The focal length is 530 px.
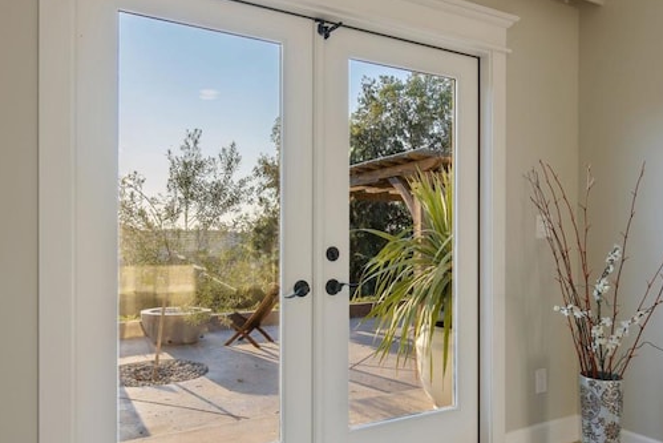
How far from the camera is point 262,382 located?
2.17 metres

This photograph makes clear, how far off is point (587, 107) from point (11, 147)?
114 inches

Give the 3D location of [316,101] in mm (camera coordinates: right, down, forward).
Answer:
(-63, -514, 2303)

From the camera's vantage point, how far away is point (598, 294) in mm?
2512

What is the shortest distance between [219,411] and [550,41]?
2.60m

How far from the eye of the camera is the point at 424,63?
2.63 metres

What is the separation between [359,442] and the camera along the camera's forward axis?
7.79 ft

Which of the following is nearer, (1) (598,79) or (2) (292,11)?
(2) (292,11)

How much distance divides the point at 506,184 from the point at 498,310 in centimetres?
66

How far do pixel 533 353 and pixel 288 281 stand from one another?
1.52 m

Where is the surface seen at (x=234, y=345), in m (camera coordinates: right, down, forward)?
(-0.39, 0.50, 2.13)

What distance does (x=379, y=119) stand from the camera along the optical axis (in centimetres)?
250

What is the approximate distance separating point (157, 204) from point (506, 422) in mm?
2083

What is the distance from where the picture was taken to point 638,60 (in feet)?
9.38

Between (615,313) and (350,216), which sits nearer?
(350,216)

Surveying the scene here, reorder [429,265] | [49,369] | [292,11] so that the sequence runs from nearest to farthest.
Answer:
[49,369], [292,11], [429,265]

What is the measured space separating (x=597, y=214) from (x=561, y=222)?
211 mm

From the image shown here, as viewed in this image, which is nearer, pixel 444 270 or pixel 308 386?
pixel 308 386

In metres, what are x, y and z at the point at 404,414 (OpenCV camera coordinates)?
(0.35, 0.92, 2.53)

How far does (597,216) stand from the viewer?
303 centimetres

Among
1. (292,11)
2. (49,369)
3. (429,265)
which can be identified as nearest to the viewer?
(49,369)

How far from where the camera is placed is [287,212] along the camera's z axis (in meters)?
2.23

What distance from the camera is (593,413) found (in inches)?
96.9
